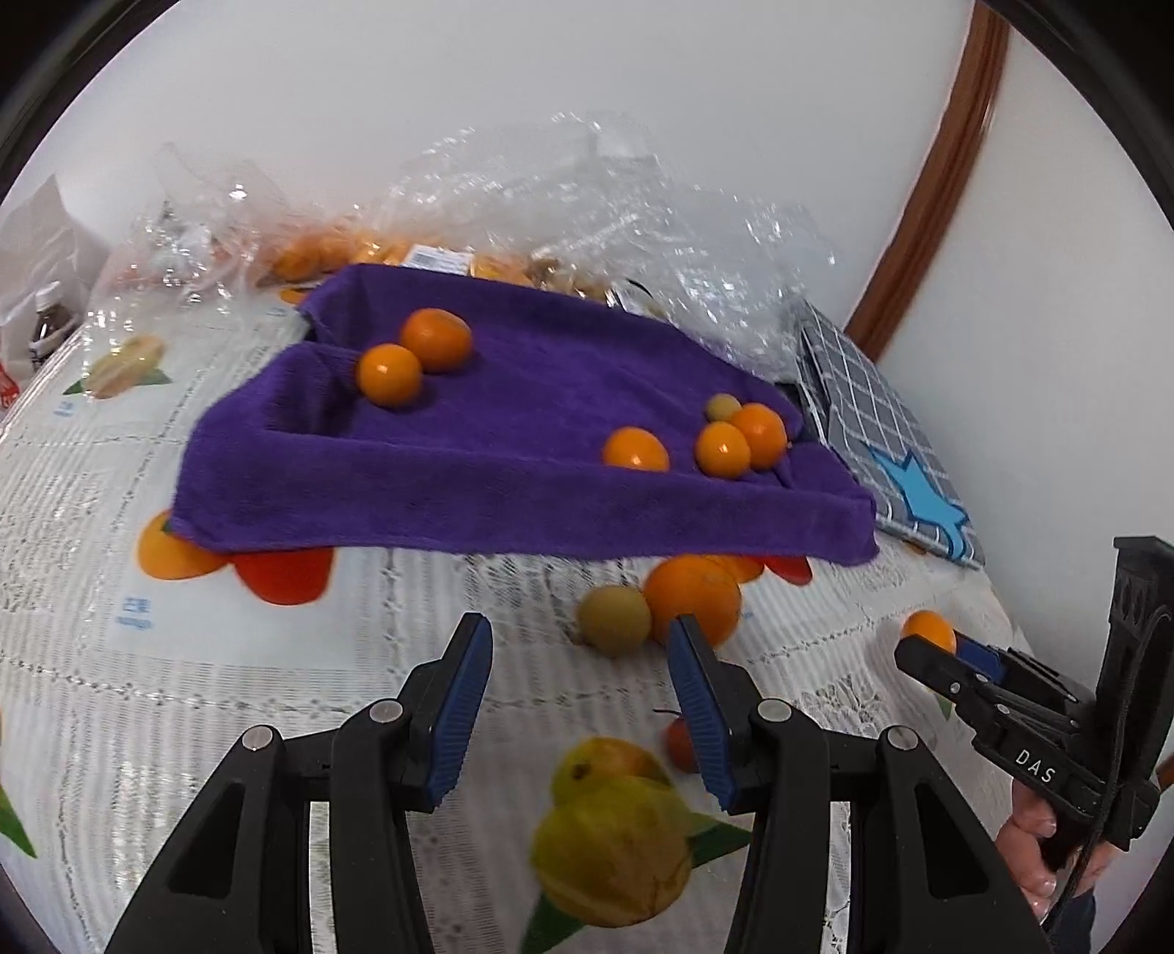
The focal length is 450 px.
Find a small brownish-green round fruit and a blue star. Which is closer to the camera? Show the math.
Small brownish-green round fruit: at (613, 614), depth ≈ 15.0 cm
Blue star: at (927, 505), depth ≈ 34.4 cm
Comparison: 15.0 < 34.4
Closer: small brownish-green round fruit
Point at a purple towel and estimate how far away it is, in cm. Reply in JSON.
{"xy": [491, 465], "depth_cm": 15.5}
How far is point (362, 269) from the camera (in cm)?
25.2
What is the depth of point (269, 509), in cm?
13.1
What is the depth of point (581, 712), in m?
0.139
